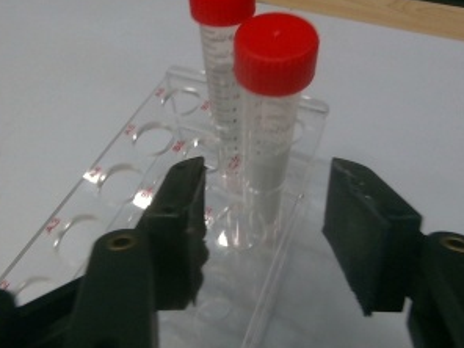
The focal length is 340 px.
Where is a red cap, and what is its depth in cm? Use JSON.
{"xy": [276, 41], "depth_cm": 7.9}
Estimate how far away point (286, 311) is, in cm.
16.4
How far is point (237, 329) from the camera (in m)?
0.155
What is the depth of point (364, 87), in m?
0.256
